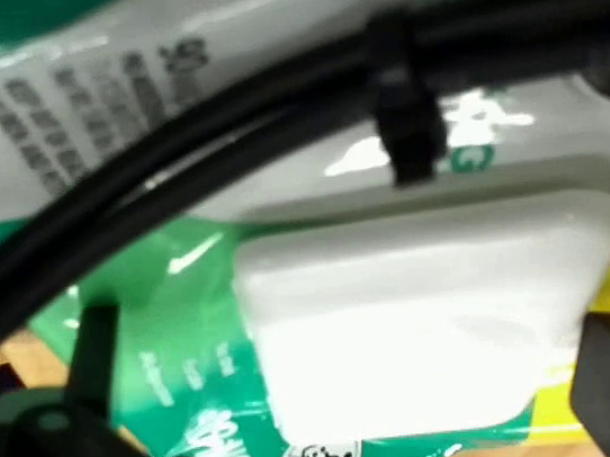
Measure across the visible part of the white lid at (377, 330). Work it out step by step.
Real size ≈ 5.9 cm
Edges: (254, 349), (593, 298)
Apparent size = √((593 − 254)² + (349 − 298)²) = 343 px
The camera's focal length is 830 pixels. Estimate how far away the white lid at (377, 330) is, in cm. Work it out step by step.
Depth = focal length × real size / apparent size = 830 × 5.9 / 343 = 14.3 cm
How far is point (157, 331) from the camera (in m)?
0.161
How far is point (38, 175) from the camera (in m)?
0.114
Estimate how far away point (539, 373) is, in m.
0.167
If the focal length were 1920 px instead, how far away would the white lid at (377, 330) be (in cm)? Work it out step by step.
Depth = focal length × real size / apparent size = 1920 × 5.9 / 343 = 33.0 cm
